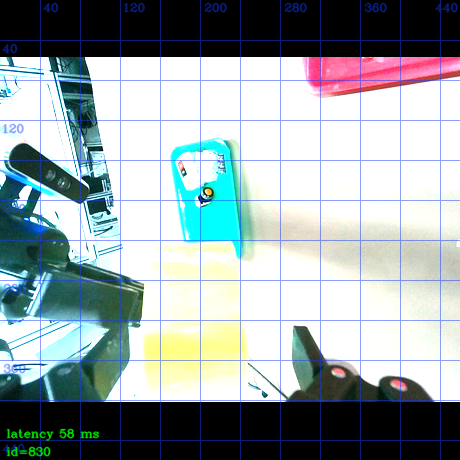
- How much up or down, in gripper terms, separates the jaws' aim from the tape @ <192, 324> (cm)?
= 1.8 up
